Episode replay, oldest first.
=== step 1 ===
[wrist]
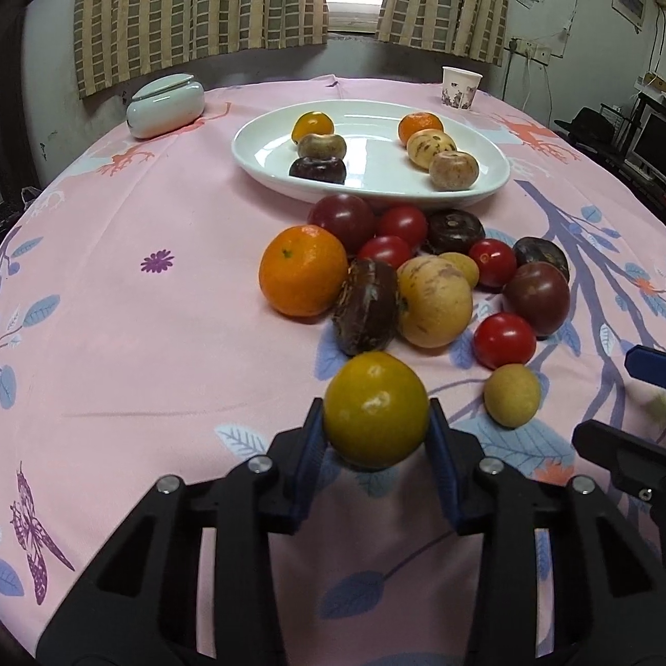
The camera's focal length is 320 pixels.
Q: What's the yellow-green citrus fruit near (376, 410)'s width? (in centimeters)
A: I'd put it at 3.7 cm.
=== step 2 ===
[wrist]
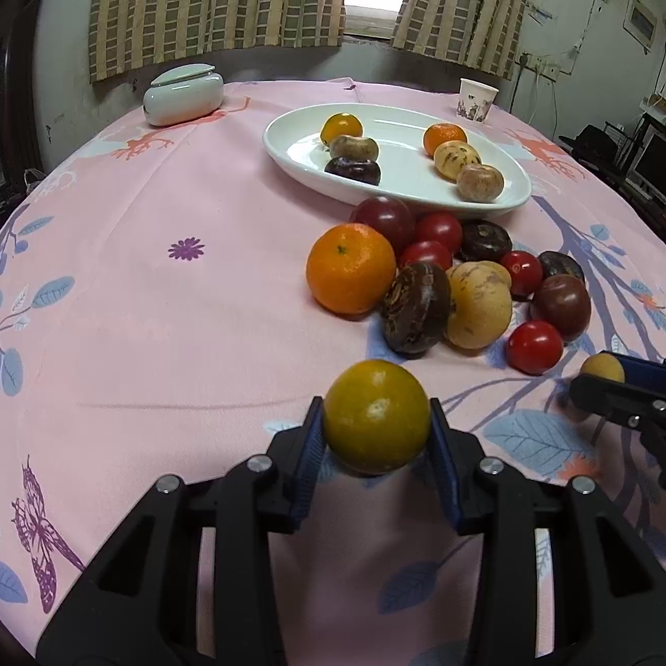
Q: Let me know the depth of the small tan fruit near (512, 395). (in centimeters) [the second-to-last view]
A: Maybe 11.6 cm.
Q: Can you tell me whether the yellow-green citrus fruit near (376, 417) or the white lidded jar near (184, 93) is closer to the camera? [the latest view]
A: The yellow-green citrus fruit is nearer.
